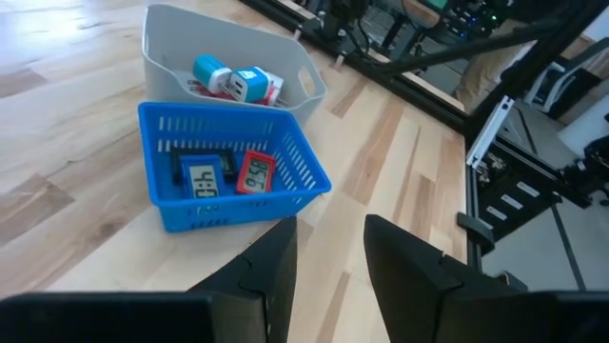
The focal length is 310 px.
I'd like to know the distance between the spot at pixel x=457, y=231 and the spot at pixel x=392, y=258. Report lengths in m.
0.384 m
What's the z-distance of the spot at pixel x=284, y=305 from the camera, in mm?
78 mm
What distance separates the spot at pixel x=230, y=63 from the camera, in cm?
42.4 cm
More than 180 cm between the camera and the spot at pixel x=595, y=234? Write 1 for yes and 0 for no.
1
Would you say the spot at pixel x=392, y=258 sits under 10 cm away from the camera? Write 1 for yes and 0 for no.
1
